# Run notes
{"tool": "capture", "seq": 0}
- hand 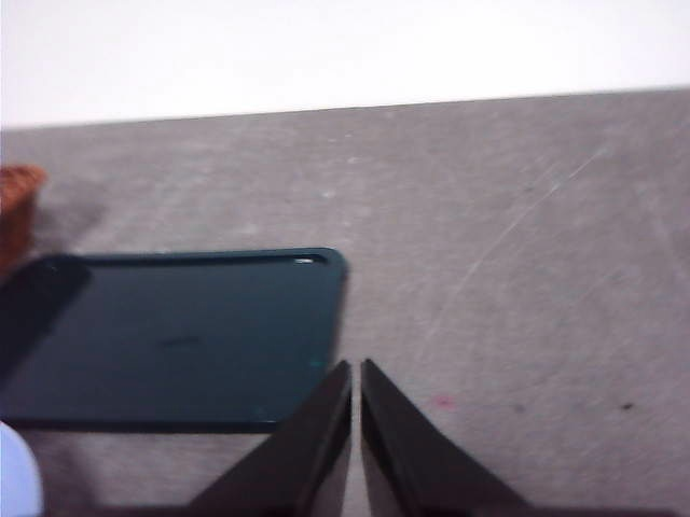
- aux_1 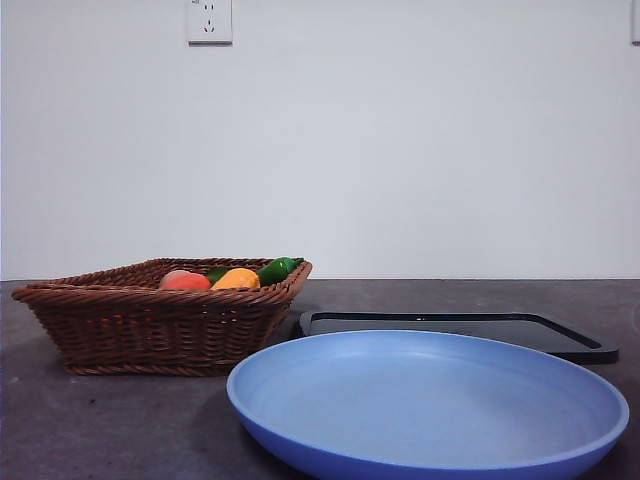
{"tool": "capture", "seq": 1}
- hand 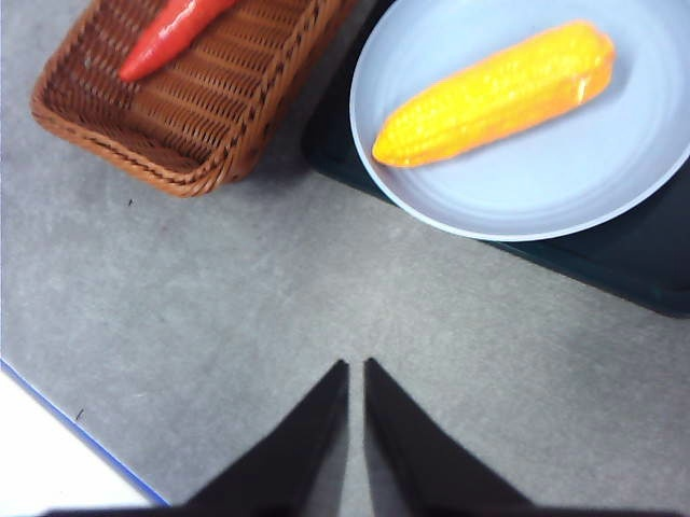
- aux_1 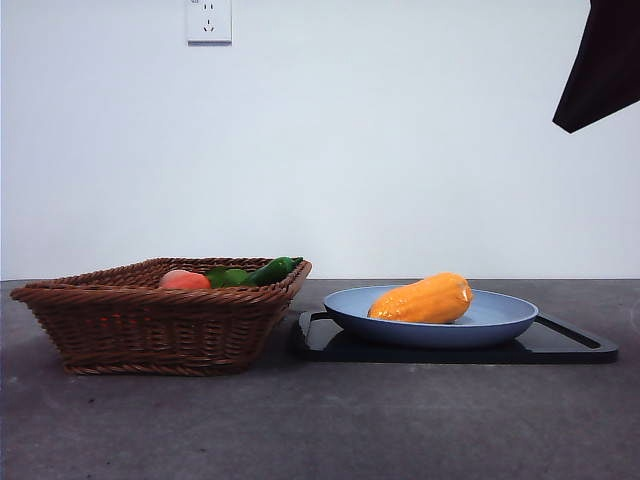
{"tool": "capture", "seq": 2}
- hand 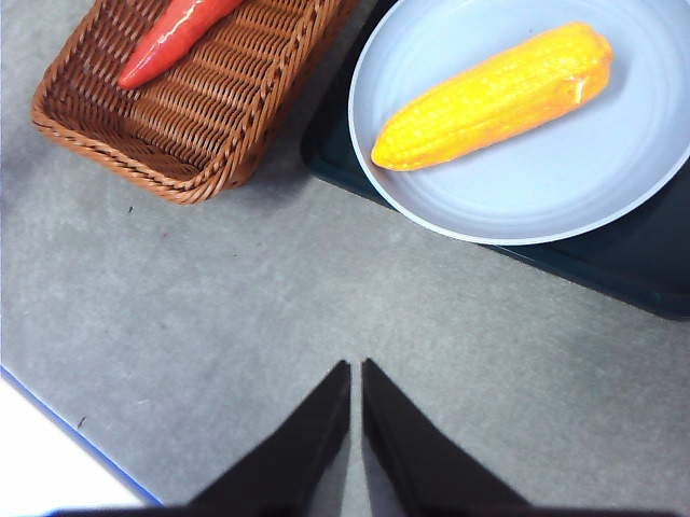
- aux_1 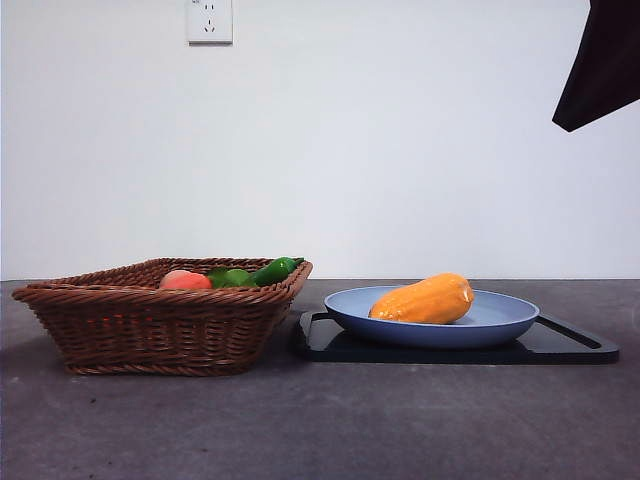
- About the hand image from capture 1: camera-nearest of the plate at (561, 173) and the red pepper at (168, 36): plate
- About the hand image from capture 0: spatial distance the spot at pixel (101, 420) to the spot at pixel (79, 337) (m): 0.083
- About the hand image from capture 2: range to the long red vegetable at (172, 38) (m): 0.385
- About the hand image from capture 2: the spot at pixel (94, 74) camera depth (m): 0.391
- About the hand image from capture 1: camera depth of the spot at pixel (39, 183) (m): 0.418
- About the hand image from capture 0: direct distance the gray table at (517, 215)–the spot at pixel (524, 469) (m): 0.233
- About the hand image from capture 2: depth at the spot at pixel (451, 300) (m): 0.285
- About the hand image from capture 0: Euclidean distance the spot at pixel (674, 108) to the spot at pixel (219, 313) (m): 0.577
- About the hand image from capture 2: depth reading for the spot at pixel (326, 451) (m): 0.080
